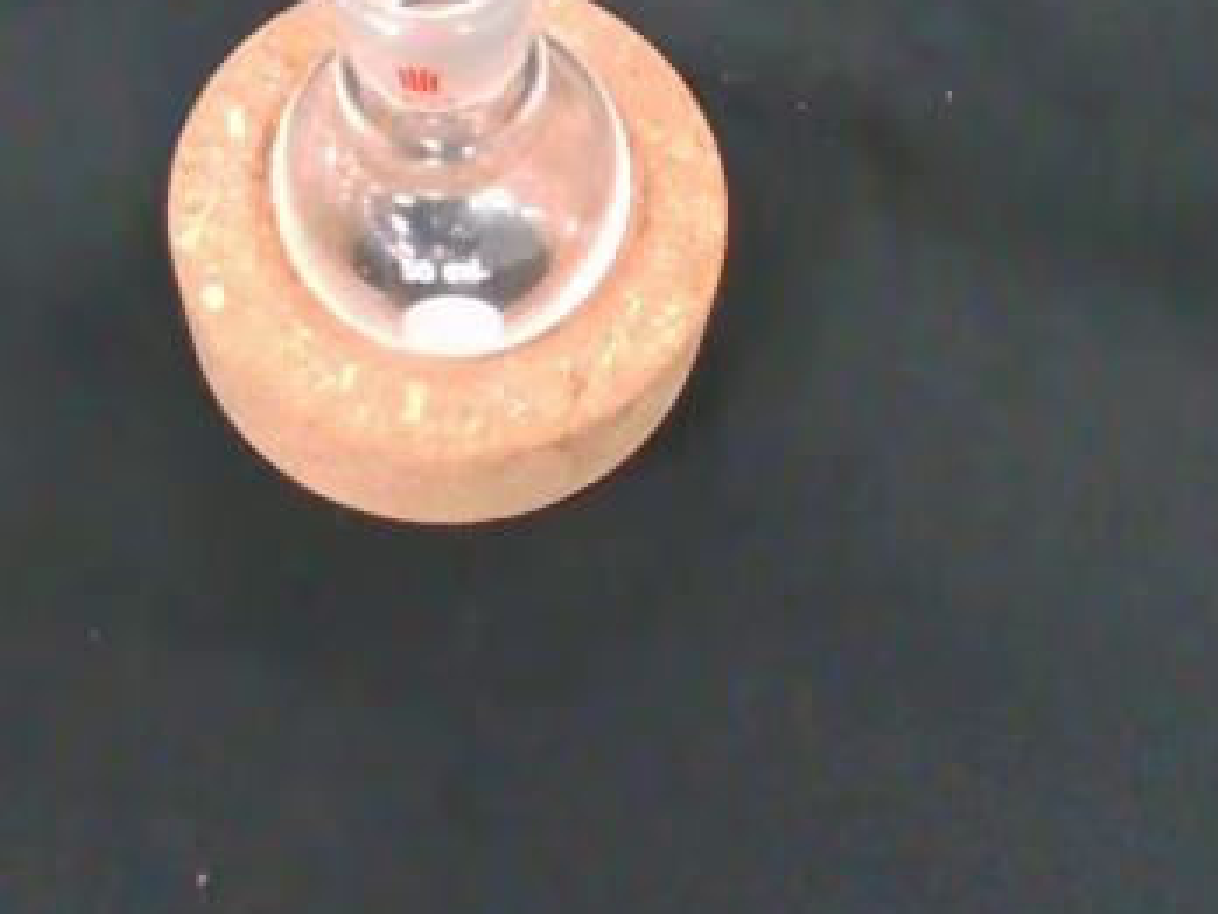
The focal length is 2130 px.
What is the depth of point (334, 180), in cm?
28.7
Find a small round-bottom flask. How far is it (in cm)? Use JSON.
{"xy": [453, 169], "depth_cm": 27.6}
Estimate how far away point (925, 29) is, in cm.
36.4
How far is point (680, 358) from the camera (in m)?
0.306
